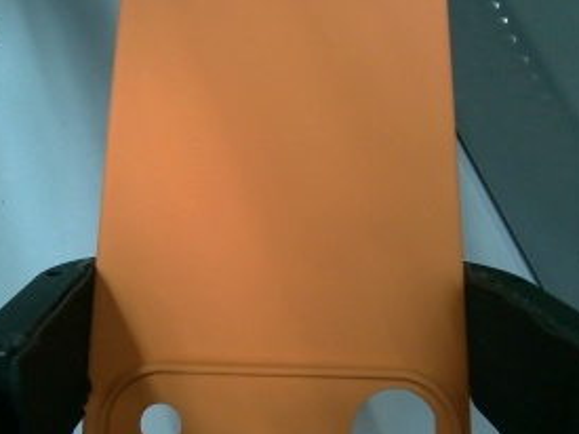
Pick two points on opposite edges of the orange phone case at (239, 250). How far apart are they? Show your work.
True size: about 6.4 cm
Edges: (100, 250), (460, 250)
Apparent size = 460 - 100 = 360 px
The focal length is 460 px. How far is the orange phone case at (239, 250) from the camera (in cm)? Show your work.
Distance = focal length * true size / apparent size = 460 * 6.4 / 360 = 8.2 cm
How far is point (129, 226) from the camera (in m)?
0.082
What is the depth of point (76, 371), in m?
0.075
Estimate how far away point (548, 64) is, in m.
0.158
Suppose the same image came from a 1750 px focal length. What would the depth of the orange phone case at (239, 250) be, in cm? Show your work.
Distance = focal length * true size / apparent size = 1750 * 6.4 / 360 = 31.1 cm
